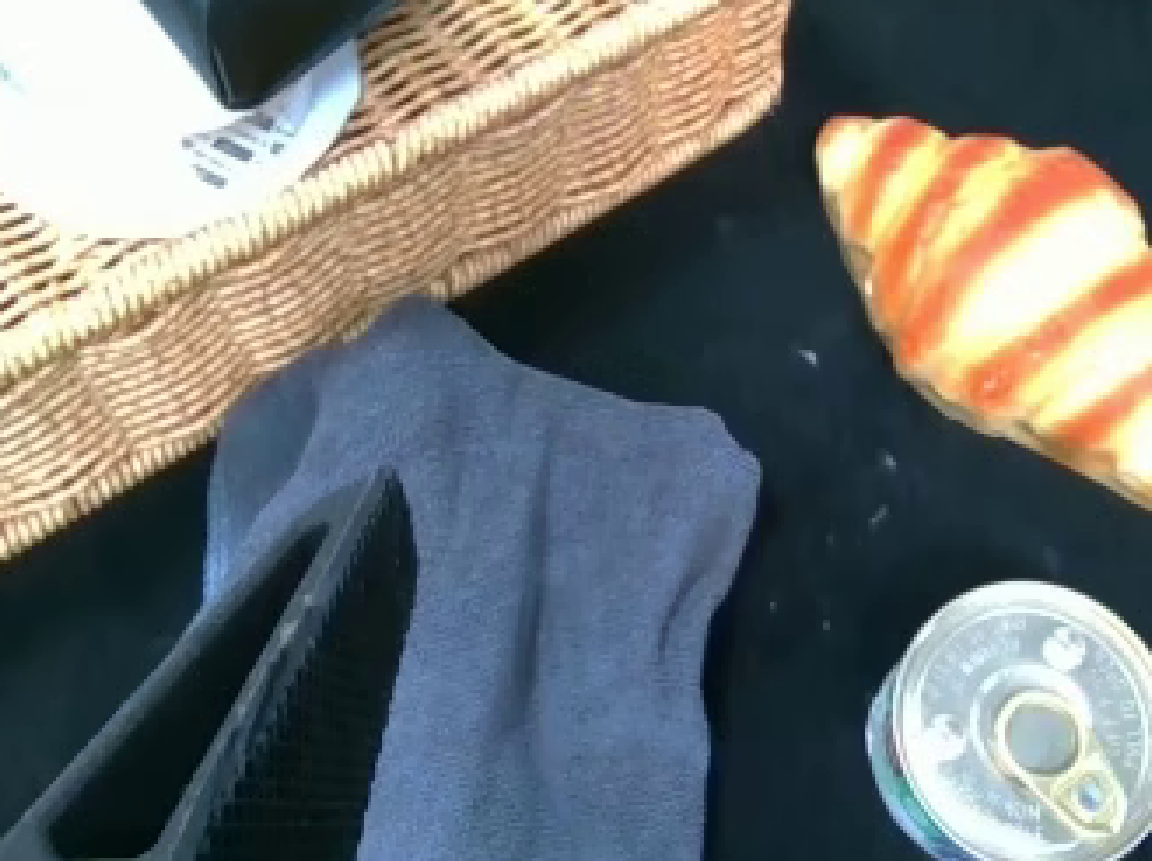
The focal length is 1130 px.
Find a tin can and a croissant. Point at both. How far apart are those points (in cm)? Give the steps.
Tin can: at (1020, 712), depth ~ 25.5 cm
Croissant: at (1034, 323), depth ~ 29.0 cm
Difference in the image plane ~ 9.5 cm
Depth difference = 29.0 - 25.5 = 3.5 cm
Distance = sqrt(difference in the image plane**2 + depth difference**2) = sqrt(9.5**2 + 3.5**2) = 10.1 cm
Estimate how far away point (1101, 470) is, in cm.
30.6
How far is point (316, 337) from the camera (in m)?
0.283
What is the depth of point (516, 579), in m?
0.266
